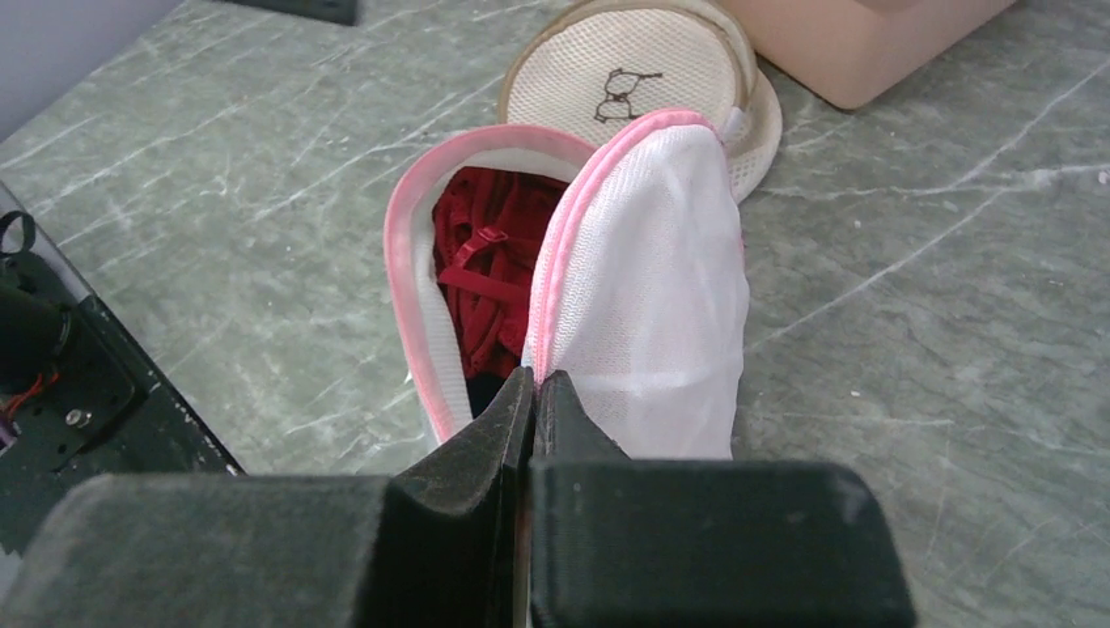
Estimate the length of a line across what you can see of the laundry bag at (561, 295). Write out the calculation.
Physical size ≈ 13.4 cm
Endpoints: (395, 311), (744, 278)
Size in pixels = √((744 - 395)² + (311 - 278)²) = 351 px
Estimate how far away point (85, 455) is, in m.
0.361
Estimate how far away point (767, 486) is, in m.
0.033
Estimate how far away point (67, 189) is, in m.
0.484
